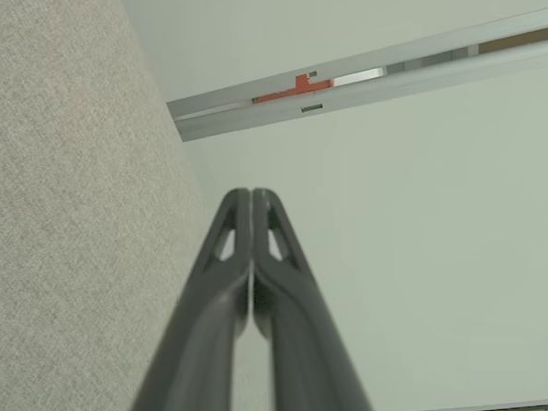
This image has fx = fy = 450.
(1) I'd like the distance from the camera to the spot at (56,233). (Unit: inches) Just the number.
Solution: 8.8
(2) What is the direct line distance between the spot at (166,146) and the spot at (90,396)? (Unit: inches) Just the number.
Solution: 9.0
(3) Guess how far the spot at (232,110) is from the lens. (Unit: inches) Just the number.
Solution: 29.7
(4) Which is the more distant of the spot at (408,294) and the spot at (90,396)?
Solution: spot at (408,294)
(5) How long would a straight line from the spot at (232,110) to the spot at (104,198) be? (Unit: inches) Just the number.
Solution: 20.0
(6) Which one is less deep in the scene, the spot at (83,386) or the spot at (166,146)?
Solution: spot at (83,386)
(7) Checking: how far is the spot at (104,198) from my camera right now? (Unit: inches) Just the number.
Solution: 10.8
